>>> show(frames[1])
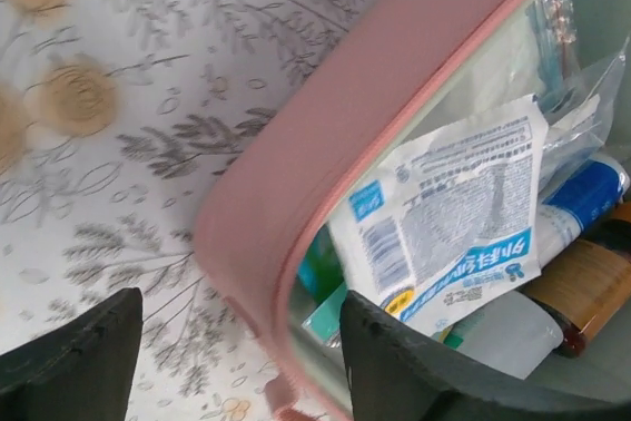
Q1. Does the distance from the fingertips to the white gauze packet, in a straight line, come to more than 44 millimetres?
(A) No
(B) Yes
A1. (B) Yes

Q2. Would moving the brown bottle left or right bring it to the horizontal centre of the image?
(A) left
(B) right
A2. (A) left

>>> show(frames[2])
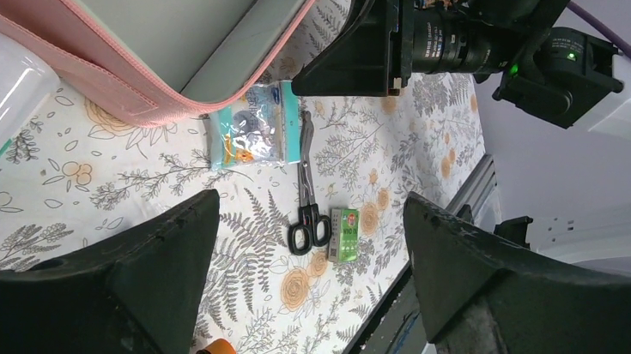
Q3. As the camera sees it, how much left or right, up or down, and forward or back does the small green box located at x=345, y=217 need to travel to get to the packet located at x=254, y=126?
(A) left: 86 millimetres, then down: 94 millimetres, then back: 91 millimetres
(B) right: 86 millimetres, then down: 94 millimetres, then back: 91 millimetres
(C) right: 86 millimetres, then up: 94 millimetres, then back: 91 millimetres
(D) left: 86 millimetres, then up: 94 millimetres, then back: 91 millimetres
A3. (D) left: 86 millimetres, then up: 94 millimetres, then back: 91 millimetres

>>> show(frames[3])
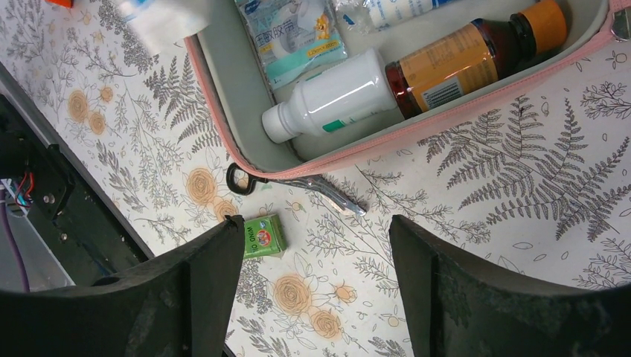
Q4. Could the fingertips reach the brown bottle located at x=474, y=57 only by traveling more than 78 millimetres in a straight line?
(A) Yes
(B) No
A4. (A) Yes

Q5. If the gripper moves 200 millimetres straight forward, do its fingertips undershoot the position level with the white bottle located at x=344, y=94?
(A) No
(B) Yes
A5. (A) No

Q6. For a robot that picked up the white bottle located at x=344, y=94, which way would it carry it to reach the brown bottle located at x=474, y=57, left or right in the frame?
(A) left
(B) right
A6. (B) right

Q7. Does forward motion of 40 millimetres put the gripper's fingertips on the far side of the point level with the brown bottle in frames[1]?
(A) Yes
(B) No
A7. (B) No

